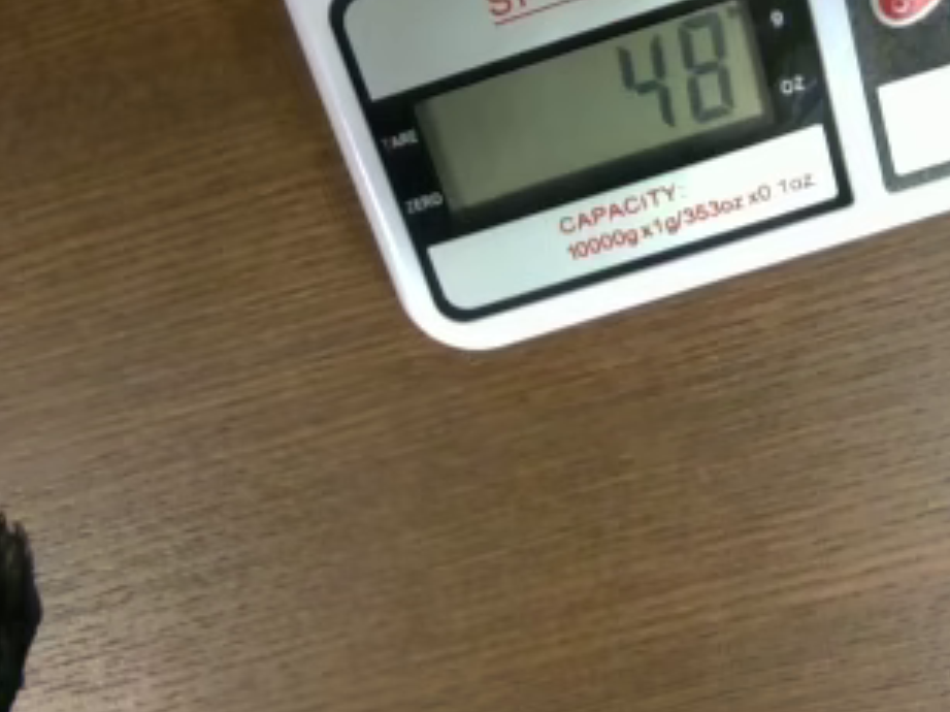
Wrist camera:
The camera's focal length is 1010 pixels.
breadth of the display:
0.7 inches
the display longest visible dimension:
2.0 inches
the display depth:
6.0 inches
